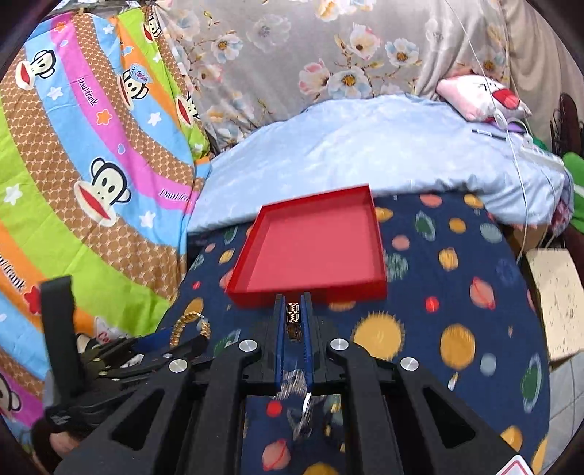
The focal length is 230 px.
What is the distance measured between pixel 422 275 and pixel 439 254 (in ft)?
0.177

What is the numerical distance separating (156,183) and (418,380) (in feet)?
2.765

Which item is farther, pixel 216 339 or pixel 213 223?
pixel 213 223

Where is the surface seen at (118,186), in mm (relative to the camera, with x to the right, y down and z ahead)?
(-537, -184, 525)

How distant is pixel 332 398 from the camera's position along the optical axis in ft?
0.726

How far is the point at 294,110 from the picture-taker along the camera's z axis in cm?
106.6

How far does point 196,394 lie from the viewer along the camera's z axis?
59 millimetres

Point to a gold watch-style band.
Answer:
[292, 314]

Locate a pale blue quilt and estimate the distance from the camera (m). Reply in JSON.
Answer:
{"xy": [365, 153], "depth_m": 0.575}

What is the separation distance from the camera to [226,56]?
2.618 feet

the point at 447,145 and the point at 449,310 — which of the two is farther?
the point at 447,145

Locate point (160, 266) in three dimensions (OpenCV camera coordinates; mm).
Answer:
(-356, 55, 531)

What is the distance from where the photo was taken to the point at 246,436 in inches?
8.18

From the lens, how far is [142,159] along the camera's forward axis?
2.112 feet

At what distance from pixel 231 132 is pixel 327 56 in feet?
2.272

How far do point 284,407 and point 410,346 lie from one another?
0.568 ft

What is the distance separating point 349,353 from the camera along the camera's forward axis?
0.073 meters

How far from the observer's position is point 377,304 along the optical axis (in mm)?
292

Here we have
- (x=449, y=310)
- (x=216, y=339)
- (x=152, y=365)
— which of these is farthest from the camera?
(x=216, y=339)
